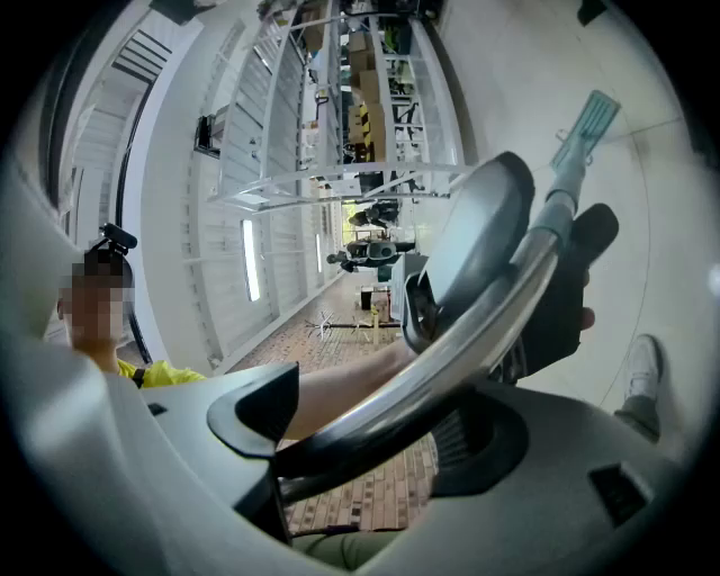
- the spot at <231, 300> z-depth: 230 cm
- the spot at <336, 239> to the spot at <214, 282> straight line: 328 cm
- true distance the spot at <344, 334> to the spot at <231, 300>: 190 cm
